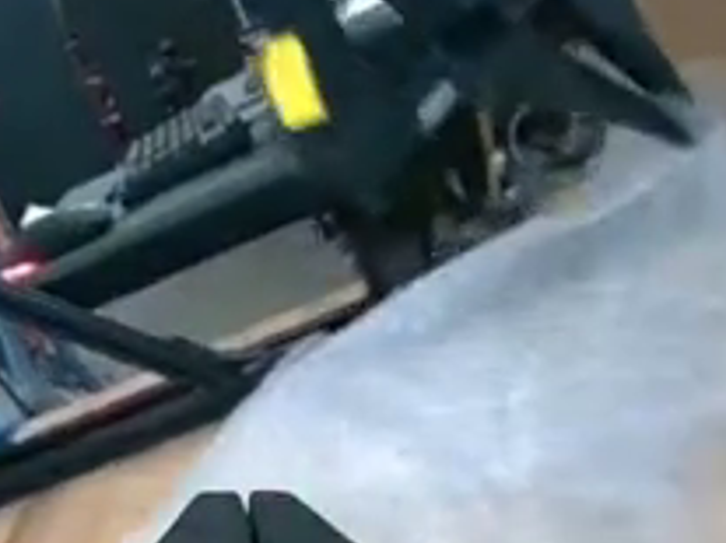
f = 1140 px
The camera sees the surface at column 492, row 19 at a depth of 0.424 m.
The distance from the camera to the surface at column 121, row 457 is 0.786 m.
In camera coordinates, the surface at column 166, row 415 has a depth of 0.792 m.
The z-distance from the camera to the surface at column 187, row 485 is 0.677 m.
The direct distance between the surface at column 187, row 485 and the surface at column 110, row 40 works out to 3.093 m.
The camera is separated from the surface at column 110, row 40 by 3.567 m.
